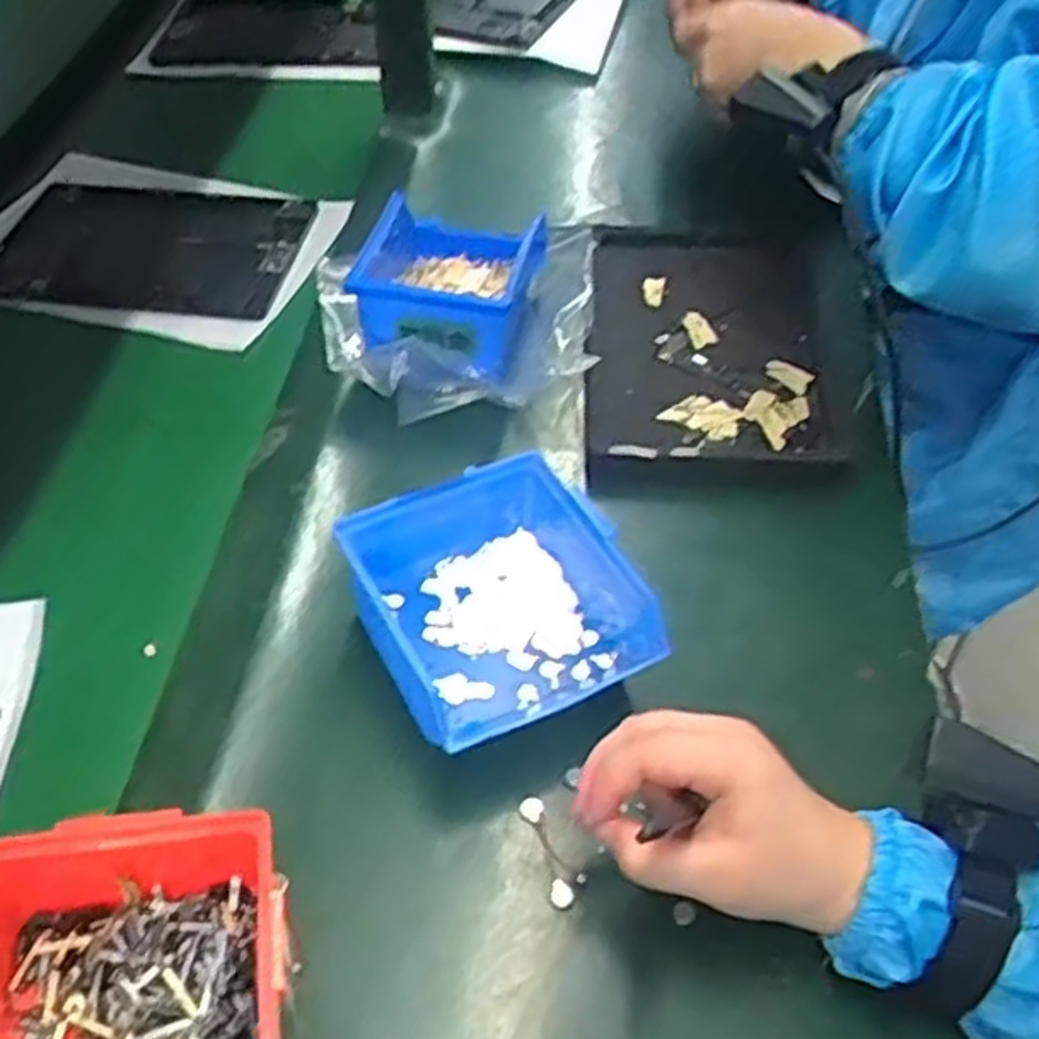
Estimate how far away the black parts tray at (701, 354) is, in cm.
65.9
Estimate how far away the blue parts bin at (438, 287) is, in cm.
67.3
